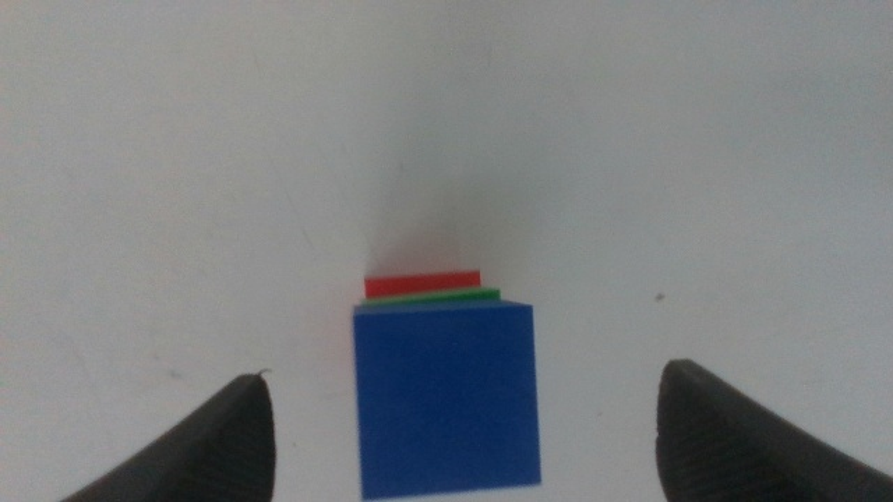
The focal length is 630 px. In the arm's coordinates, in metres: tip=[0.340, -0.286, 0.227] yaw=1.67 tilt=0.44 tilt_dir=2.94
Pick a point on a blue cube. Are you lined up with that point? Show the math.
Blue cube: pixel (447, 398)
Where the gripper would land: (437, 362)
Gap right in the picture ≈ 0.002 m
Gap up in the picture ≈ -0.010 m
Picture right, in the arm's axes = (cos(yaw), sin(yaw)) = (cos(1.67), sin(1.67)) = (-0.099, 0.995)
Picture up, in the arm's axes = (-sin(yaw), cos(yaw)) = (-0.995, -0.099)
Move = gap right · picture right + gap up · picture up = 0.002 · (-0.099, 0.995) + (-0.010) · (-0.995, -0.099) = (0.010, 0.003) m
New position = tip + move = (0.340, -0.286) + (0.010, 0.003) = (0.350, -0.283) m
Length of the move = √(0.010² + 0.003²) = 0.010 m
Lined up (within 0.02 m)? 0.010 < 0.02, so yes
